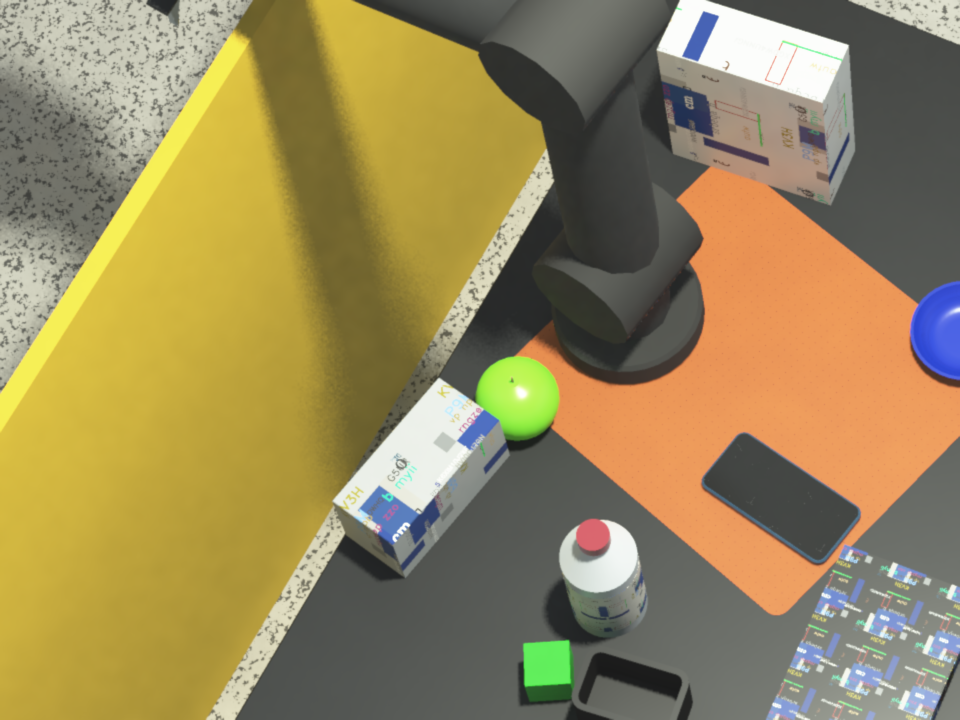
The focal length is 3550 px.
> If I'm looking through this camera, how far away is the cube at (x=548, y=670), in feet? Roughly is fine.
10
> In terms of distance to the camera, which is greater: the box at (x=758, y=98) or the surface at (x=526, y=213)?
surface at (x=526, y=213)
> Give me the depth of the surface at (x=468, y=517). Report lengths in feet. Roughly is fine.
11
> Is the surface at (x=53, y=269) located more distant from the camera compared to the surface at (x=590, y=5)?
yes
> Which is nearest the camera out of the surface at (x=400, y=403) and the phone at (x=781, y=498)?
phone at (x=781, y=498)
